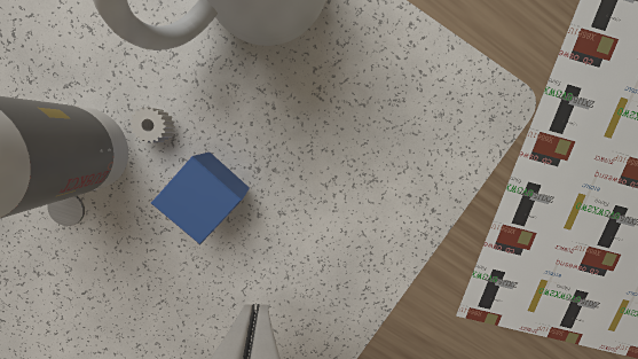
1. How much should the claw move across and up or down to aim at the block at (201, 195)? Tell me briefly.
Approximately 29 millimetres left and 53 millimetres up.
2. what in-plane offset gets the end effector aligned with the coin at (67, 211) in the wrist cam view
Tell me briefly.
Slide 124 millimetres left and 35 millimetres up.
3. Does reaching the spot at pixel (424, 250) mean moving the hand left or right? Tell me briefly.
Looks like right.
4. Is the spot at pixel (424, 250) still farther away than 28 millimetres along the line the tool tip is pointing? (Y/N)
Y
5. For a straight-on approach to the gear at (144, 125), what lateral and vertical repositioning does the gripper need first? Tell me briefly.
Translate 67 millimetres left and 88 millimetres up.
